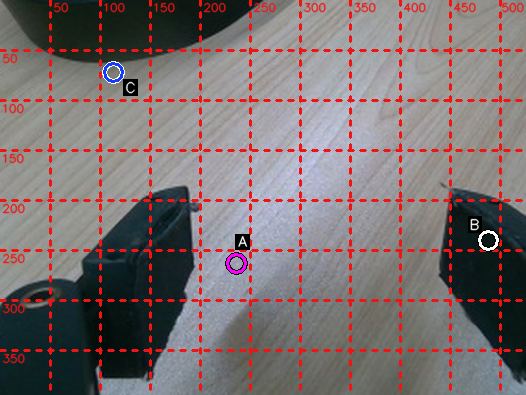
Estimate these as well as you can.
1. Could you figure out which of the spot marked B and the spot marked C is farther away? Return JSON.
{"answer": "spot marked C"}
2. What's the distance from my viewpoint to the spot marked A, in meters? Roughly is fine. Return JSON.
{"answer_m": 0.13}
